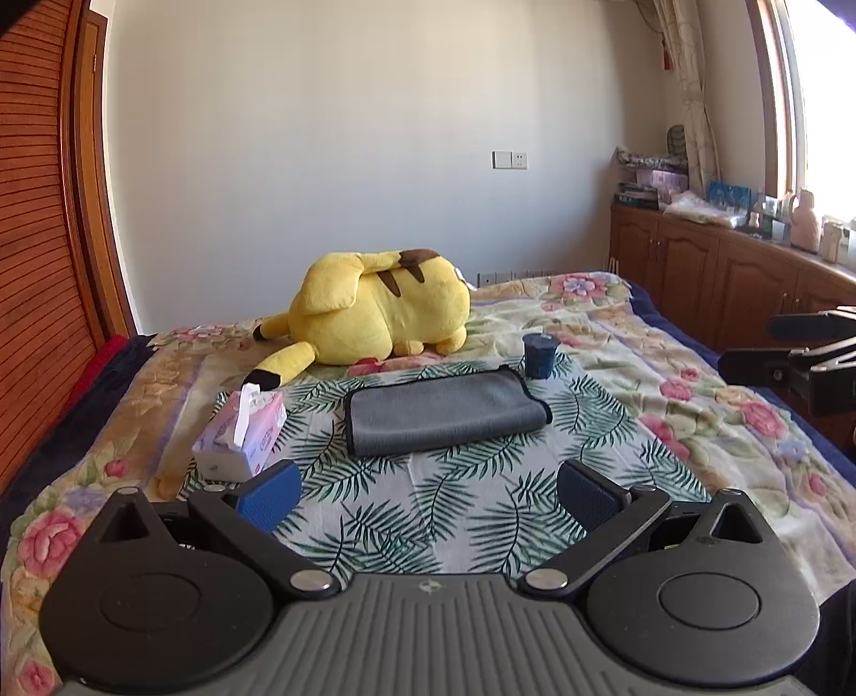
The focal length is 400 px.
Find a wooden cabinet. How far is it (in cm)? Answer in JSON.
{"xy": [721, 279], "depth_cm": 121.2}
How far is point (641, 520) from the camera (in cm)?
7.6
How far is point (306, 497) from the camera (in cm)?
45.1
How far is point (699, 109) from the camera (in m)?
1.258
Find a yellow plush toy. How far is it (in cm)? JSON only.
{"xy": [374, 310], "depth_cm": 80.1}
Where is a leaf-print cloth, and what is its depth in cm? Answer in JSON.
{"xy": [428, 508], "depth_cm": 44.5}
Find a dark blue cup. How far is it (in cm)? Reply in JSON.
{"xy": [539, 355], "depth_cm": 68.3}
